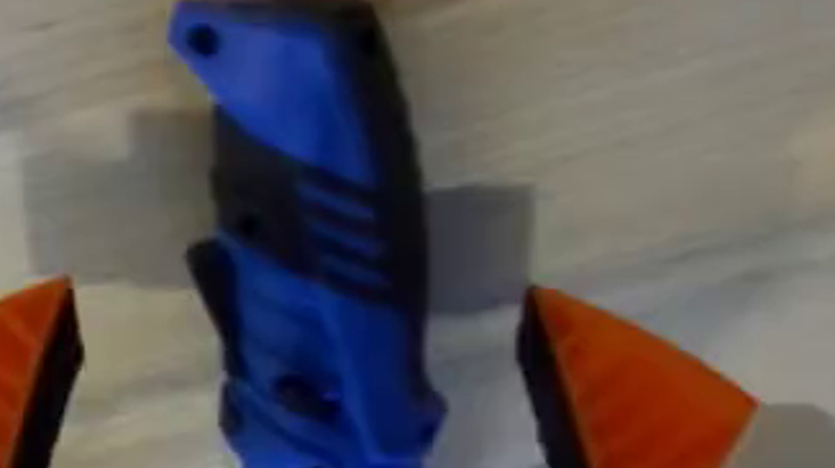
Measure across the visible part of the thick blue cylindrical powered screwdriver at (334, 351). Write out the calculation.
Physical size ≈ 4.8 cm
Edges: (224, 360), (423, 344)
Size in pixels = √((423 − 224)² + (360 − 344)²) = 200 px
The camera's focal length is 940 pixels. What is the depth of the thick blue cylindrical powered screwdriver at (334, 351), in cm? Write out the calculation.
Depth = focal length × physical size / size in pixels = 940 × 4.8 / 200 = 22.6 cm
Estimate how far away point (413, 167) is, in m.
0.211
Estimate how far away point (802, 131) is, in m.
0.233
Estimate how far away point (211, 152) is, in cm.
23.6
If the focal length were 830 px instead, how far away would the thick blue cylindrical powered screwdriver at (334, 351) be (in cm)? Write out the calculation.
Depth = focal length × physical size / size in pixels = 830 × 4.8 / 200 = 19.9 cm
